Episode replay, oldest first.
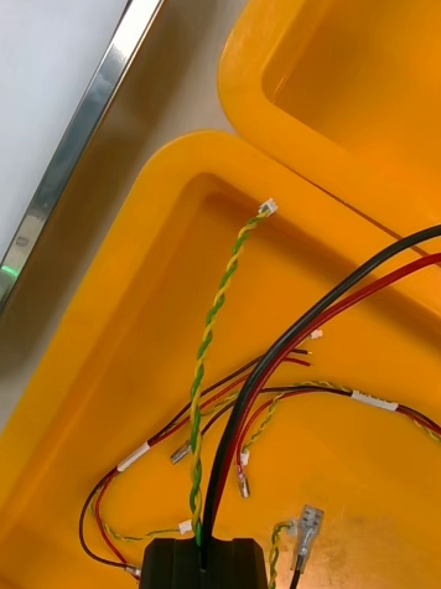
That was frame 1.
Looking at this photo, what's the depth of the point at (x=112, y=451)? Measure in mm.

Roughly 269 mm

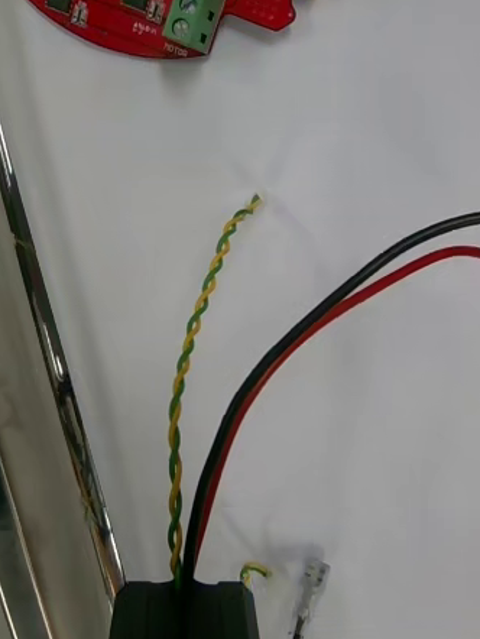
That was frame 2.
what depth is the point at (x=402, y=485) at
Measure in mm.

Roughly 169 mm

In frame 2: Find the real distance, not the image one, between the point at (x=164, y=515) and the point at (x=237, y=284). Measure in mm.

Roughly 75 mm

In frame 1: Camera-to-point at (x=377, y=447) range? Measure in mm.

Roughly 260 mm

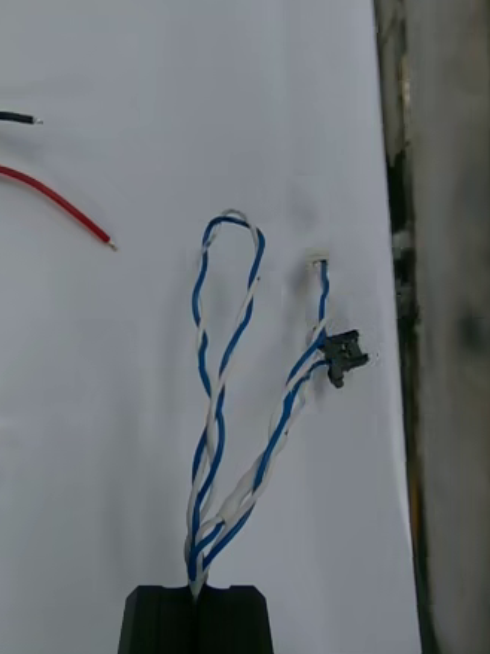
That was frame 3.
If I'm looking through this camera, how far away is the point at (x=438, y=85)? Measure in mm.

Roughly 134 mm

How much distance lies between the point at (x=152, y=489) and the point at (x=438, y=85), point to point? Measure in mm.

Roughly 119 mm

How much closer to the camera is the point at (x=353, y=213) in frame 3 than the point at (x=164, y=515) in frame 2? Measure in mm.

23 mm

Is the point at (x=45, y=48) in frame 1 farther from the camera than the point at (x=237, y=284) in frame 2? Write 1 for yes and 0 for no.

1

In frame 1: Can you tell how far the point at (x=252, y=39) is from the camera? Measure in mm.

Roughly 168 mm

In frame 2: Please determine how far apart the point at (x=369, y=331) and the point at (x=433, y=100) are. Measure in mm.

Roughly 60 mm

